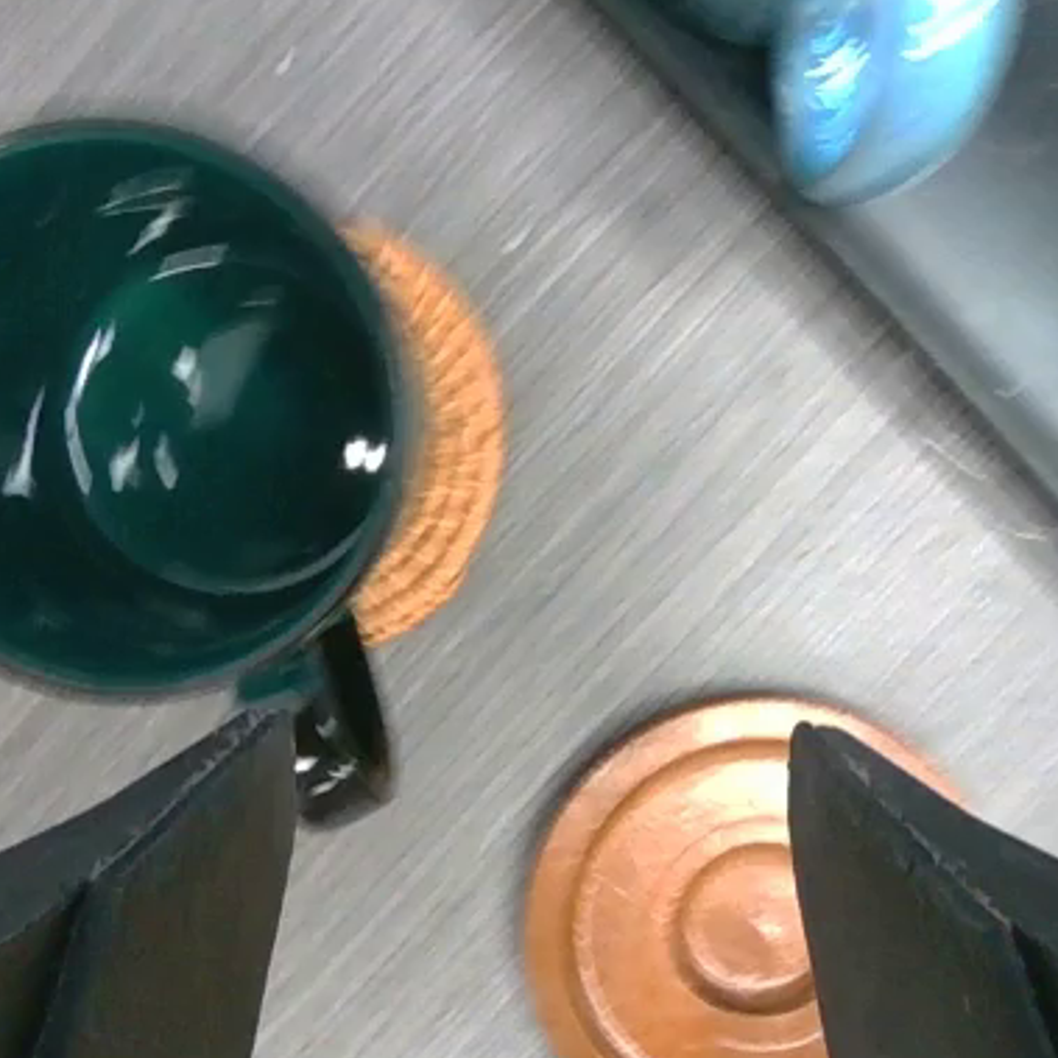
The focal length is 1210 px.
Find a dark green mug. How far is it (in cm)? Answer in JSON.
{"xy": [118, 406], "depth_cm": 26.0}
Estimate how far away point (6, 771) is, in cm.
27.8
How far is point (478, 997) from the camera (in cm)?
28.5
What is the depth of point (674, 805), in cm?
27.4
